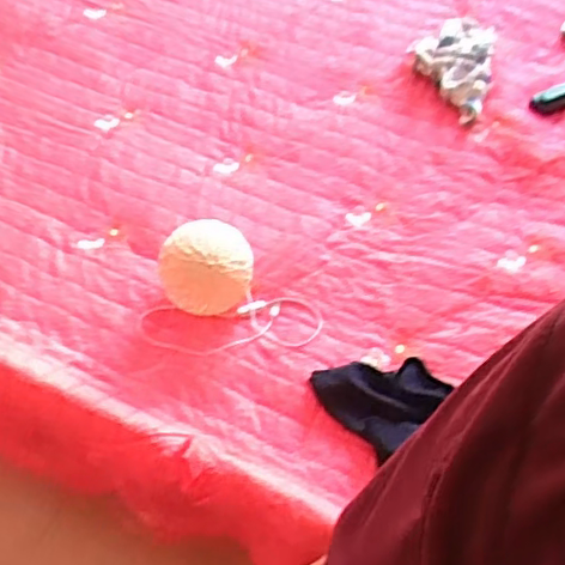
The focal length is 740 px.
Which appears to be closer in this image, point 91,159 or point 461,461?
point 461,461

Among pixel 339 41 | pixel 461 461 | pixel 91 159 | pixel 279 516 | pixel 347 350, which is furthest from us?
pixel 339 41

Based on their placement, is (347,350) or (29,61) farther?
(29,61)

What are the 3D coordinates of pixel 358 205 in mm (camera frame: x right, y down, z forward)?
(134, -136, 1310)

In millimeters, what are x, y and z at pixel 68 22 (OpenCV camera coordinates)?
(-461, -562, 1620)

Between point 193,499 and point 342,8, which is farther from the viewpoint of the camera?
point 342,8

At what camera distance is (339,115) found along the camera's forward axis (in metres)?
1.440

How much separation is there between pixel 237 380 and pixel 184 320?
0.141 m

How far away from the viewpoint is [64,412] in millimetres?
1093

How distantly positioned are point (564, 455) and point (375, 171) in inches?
44.74

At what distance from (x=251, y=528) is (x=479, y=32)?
1103mm

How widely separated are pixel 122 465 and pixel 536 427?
0.912 m

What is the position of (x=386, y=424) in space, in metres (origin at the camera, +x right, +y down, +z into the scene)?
(0.144, 0.198, 1.034)

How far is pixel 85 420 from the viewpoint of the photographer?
1075 mm

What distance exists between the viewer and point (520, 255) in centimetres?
121.5

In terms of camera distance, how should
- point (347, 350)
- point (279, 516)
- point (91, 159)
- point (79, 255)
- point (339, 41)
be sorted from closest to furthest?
point (279, 516)
point (347, 350)
point (79, 255)
point (91, 159)
point (339, 41)

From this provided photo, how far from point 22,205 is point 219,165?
0.361m

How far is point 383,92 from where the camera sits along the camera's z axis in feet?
4.806

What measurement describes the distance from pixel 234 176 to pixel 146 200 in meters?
0.166

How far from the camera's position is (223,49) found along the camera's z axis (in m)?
1.527

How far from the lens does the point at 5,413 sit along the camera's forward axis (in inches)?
47.54

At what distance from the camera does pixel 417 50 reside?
4.898ft

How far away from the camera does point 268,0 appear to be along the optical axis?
5.387 feet
